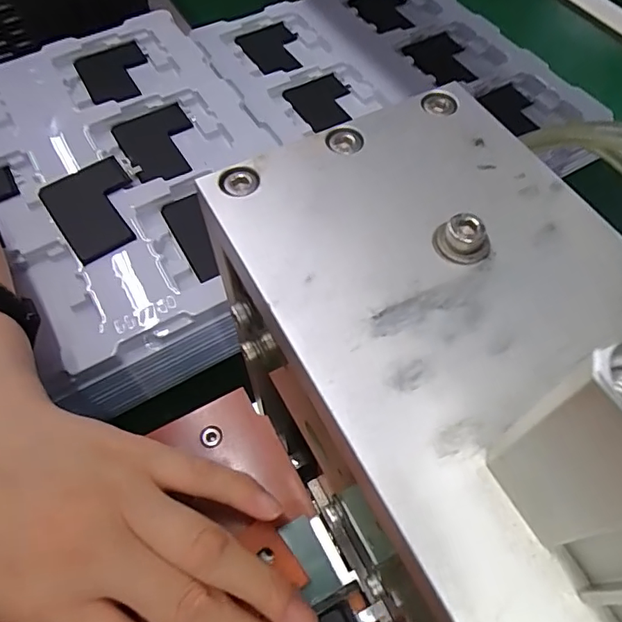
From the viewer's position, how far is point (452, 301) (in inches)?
4.28

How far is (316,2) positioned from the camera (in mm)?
539

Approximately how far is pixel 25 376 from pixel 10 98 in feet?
1.012

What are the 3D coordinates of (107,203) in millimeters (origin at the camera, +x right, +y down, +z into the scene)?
(-138, -73, 347)

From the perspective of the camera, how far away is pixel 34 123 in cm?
40.5

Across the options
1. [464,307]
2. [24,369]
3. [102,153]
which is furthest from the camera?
[102,153]

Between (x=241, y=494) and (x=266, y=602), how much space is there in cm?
3.7

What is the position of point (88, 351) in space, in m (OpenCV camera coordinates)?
(-0.131, 0.024, 0.300)

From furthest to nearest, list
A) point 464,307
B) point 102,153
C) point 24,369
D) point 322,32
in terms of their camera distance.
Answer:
point 322,32
point 102,153
point 24,369
point 464,307

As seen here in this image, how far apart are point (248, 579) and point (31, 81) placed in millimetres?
435

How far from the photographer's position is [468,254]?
0.371 feet

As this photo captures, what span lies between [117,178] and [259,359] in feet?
0.837

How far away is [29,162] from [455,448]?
398mm

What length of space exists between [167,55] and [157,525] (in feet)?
1.313

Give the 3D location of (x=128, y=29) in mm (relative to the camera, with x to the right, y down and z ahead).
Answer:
(-162, -250, 453)

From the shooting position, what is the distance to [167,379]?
34.8 cm

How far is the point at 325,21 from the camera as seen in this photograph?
530 millimetres

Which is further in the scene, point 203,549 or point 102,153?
point 102,153

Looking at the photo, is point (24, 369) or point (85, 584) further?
point (24, 369)

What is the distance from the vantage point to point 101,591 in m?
0.163

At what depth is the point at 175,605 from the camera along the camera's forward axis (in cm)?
16.4

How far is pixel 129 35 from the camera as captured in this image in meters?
0.456

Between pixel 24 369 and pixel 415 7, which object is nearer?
pixel 24 369
